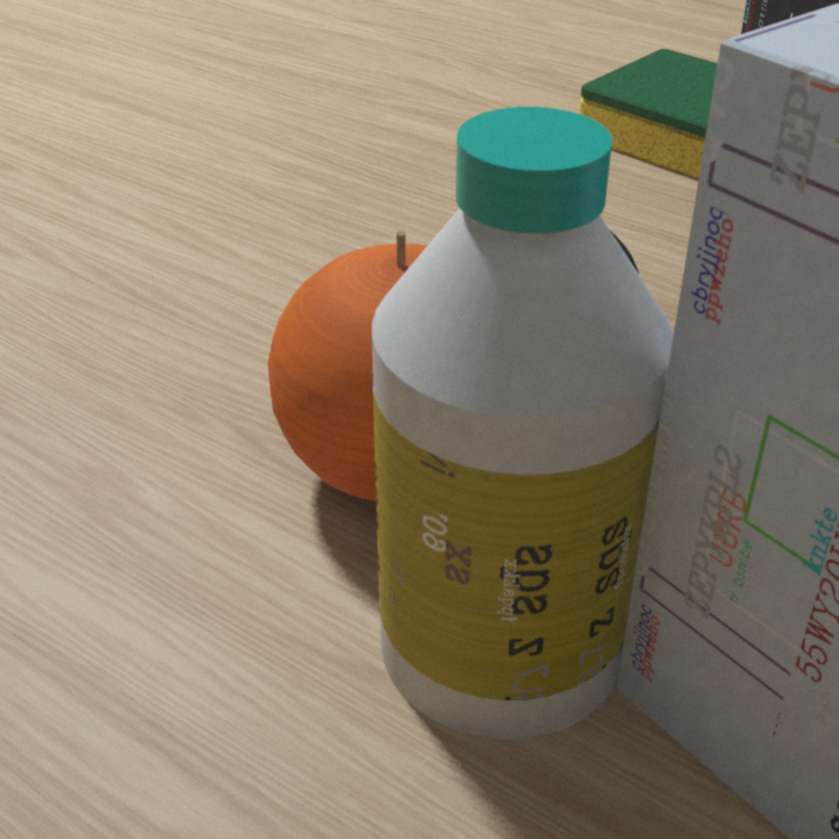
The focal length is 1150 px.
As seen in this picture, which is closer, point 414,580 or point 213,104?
point 414,580

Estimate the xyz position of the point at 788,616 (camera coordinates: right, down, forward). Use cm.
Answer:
(7.5, 4.0, 23.3)

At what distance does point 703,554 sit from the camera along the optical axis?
0.811 ft

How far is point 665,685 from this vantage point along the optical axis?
27.7cm

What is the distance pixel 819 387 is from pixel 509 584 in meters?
0.081

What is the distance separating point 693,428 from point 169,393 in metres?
0.217

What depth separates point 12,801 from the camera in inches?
10.60

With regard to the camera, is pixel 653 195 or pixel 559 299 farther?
pixel 653 195

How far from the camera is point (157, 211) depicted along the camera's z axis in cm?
50.6

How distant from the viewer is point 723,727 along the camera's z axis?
0.869 feet

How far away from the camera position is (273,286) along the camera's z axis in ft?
1.494

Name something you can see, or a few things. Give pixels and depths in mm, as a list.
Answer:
- bottle (515, 435): 226 mm

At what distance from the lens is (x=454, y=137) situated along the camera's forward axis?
0.570 meters

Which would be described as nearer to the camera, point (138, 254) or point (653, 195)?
point (138, 254)

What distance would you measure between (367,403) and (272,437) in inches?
3.19

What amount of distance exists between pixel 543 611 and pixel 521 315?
0.072m

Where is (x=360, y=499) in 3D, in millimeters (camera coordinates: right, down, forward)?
(-18, 25, 354)

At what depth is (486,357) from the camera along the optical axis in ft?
0.733
